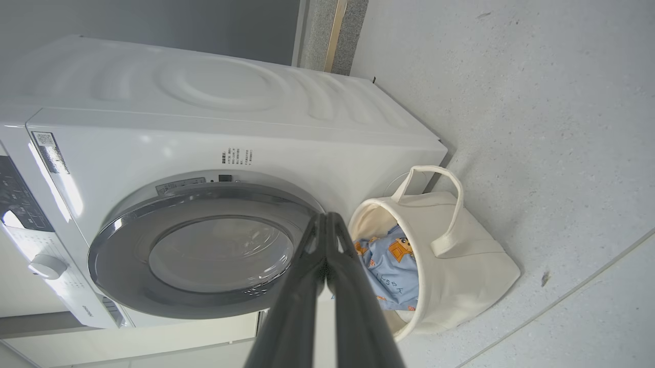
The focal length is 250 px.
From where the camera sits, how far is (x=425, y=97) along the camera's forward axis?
27.39 inches

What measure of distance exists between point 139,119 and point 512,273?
2.154 feet

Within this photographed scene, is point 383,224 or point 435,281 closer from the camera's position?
point 435,281

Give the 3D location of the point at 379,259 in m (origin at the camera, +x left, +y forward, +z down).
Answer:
(-0.105, 0.510, 0.115)

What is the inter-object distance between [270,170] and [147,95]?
231 millimetres

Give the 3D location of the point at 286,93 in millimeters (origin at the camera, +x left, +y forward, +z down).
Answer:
(94, 573, -248)

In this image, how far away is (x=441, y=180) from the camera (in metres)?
0.598

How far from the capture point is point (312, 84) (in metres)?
0.672

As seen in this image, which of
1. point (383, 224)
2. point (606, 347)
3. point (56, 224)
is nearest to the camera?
point (606, 347)

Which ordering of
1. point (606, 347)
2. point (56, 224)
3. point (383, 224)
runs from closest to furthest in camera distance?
1. point (606, 347)
2. point (56, 224)
3. point (383, 224)

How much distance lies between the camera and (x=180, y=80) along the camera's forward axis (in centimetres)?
48.2

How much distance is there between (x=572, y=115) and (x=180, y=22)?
1.255 meters

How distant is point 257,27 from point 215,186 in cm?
96.3

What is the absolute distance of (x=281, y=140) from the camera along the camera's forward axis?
44.3 centimetres

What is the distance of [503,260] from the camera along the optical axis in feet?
1.471

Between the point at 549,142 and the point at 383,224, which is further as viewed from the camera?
the point at 383,224

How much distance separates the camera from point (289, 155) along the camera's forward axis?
46.7 cm

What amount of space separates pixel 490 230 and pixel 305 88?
533 mm

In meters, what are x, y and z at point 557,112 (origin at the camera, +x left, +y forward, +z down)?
(-0.379, 0.405, -0.149)

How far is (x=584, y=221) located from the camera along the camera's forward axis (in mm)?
369

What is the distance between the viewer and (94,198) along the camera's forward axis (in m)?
0.407

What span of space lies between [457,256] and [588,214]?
0.196m
